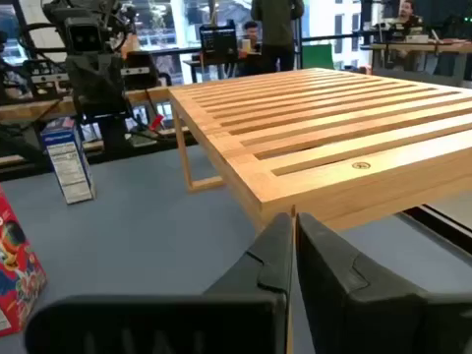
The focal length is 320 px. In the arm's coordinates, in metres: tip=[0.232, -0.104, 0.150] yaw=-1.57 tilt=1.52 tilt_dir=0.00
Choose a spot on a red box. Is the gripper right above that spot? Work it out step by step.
Red box: pixel (0, 274)
Going straight down, the gripper lands: below the image
Gap right in the image ≈ -0.259 m
Gap up in the image ≈ 0.132 m
Image right, in the arm's axes = (cos(yaw), sin(yaw)) = (cos(-1.57), sin(-1.57)) = (0.001, -1.000)
Image up, in the arm's axes = (-sin(yaw), cos(yaw)) = (1.000, 0.001)
Move = gap right · image right + gap up · image up = -0.259 · (0.001, -1.000) + 0.132 · (1.000, 0.001) = (0.132, 0.259) m
Goal = tip + move = (0.232, -0.104) + (0.132, 0.259) = (0.364, 0.155) m
Length of the move = √(0.132² + 0.259²) = 0.291 m
Lined up (within 0.02 m)? 0.291 ≥ 0.02, so no
